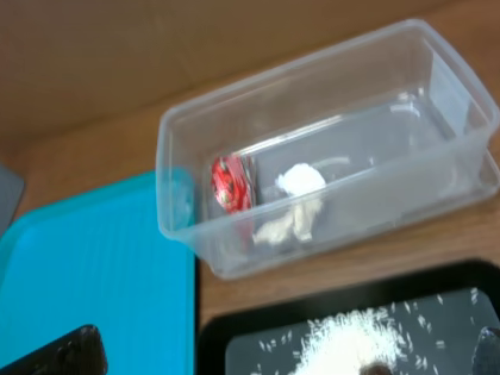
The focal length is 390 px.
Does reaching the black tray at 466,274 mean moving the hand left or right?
right
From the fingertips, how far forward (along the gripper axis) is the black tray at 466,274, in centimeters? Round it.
about 21 centimeters
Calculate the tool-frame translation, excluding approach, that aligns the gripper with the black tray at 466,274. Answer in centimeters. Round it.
right: 15 centimeters / down: 12 centimeters
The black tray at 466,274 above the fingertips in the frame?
yes
